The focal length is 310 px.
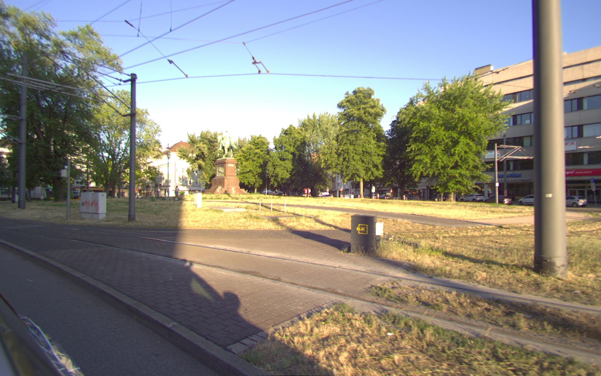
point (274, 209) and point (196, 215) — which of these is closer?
point (196, 215)

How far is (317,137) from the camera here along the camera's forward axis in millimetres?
69664

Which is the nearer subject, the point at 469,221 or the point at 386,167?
the point at 469,221

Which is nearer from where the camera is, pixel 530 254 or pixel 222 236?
pixel 530 254

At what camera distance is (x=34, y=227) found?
1429 centimetres

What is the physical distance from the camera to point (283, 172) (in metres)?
63.0

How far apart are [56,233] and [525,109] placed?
66601mm

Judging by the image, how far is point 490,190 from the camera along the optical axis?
6516cm

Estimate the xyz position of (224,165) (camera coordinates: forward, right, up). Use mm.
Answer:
(50983, -11684, 3458)

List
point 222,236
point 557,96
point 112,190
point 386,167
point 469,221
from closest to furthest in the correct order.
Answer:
point 557,96 < point 222,236 < point 469,221 < point 386,167 < point 112,190

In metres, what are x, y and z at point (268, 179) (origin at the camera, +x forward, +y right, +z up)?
(70.25, -6.14, 1.65)

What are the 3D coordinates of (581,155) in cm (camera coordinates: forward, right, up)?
(5161, 4712, 503)

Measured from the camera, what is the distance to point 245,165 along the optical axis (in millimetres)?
70709

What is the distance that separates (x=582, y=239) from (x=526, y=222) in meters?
5.31

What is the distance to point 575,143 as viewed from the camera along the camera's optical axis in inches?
1798

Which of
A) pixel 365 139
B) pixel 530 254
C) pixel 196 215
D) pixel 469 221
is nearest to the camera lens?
pixel 530 254

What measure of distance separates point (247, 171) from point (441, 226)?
59.5 metres

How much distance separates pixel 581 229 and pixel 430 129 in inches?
1131

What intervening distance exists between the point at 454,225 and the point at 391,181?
34980mm

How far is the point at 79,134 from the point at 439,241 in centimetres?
3973

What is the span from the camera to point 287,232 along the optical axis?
38.4 ft

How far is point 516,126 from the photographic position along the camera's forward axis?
5526 centimetres

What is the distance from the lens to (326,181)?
238ft
